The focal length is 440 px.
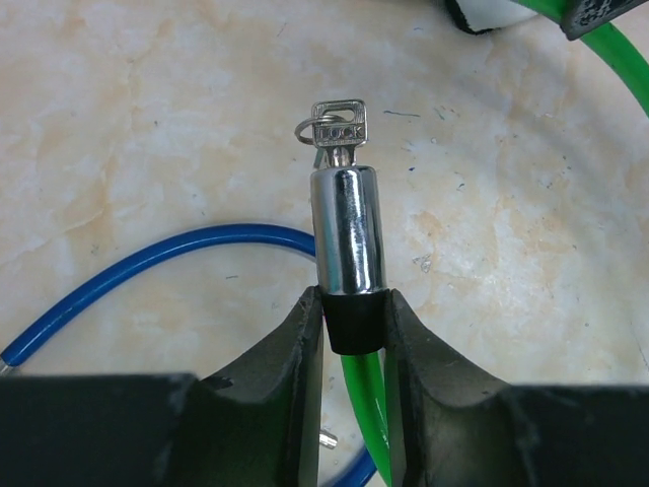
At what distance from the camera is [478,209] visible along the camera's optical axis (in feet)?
0.916

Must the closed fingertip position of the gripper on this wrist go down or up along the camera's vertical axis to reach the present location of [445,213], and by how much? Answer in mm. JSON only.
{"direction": "up", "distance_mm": 39}

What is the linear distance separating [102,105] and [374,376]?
251 mm

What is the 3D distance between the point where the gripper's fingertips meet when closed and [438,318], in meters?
0.135

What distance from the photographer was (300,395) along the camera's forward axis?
83mm

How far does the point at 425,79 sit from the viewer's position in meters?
0.295

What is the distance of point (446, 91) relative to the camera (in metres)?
0.293

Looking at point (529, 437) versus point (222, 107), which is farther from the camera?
point (222, 107)

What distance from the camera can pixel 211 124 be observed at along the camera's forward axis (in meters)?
0.286

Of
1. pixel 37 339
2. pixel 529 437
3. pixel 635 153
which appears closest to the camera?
pixel 529 437

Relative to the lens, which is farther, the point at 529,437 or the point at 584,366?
the point at 584,366

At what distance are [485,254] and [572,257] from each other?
0.059 m

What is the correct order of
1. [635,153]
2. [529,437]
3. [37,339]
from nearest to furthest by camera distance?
1. [529,437]
2. [37,339]
3. [635,153]

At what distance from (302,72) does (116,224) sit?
15.3 cm

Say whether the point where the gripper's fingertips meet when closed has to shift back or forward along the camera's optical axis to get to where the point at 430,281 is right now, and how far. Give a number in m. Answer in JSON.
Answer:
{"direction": "forward", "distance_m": 0.121}

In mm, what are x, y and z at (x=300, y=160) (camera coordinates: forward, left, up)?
(283, 15, 53)

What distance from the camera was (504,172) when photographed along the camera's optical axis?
0.931 ft

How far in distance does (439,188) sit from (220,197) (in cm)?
14.0

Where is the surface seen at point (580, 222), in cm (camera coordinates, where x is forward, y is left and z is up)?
(27.9, -17.0, 1.4)

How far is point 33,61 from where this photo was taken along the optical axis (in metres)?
0.292

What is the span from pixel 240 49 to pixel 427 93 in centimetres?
12.9

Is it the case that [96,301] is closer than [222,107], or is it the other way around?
[96,301]

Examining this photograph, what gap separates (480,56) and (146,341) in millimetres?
286

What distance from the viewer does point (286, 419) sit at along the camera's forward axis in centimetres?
6.8

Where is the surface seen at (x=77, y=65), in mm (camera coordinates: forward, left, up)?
(292, 159, 115)

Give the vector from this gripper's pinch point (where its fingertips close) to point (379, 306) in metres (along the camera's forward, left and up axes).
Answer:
(-0.015, -0.007, 0.000)

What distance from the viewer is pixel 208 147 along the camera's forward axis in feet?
0.929
